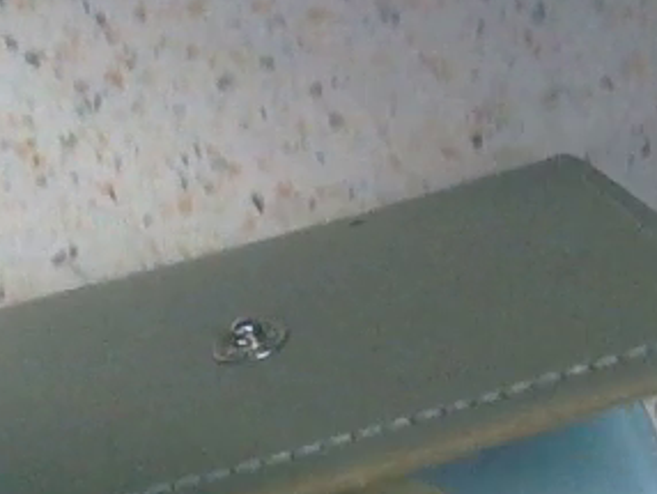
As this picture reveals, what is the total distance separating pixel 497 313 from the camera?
0.339 feet

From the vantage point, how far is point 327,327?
0.370 ft

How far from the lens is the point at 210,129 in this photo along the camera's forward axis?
162 millimetres

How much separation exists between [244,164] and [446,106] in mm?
38

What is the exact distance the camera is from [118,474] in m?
0.093

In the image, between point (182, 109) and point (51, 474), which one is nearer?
point (51, 474)

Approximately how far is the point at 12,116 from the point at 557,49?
0.322ft

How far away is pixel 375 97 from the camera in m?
0.161

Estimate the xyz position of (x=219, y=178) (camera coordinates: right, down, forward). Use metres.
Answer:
(-0.019, -0.012, 0.162)

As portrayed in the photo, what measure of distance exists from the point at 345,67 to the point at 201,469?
0.298 feet

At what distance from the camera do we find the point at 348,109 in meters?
0.161

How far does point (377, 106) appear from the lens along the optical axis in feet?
0.528

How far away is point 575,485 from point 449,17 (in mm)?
88

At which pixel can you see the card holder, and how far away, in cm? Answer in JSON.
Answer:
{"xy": [341, 373], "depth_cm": 10.0}

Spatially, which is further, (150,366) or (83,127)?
(83,127)

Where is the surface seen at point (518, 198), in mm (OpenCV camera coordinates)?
(30, -8, 141)

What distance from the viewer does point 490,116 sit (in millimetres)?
160

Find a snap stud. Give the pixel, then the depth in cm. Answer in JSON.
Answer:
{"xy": [246, 338], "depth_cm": 11.6}

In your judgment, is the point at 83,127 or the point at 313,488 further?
the point at 83,127
